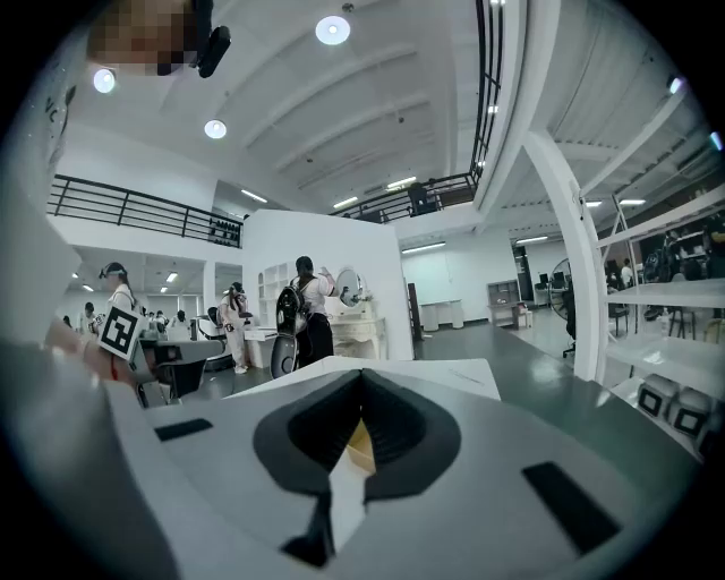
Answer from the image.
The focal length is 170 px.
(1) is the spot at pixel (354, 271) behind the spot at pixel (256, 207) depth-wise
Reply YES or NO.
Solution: NO
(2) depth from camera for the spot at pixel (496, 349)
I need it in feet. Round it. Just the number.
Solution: 7
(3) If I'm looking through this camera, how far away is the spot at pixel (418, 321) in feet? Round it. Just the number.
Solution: 12
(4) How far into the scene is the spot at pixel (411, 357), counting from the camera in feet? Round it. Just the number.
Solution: 7
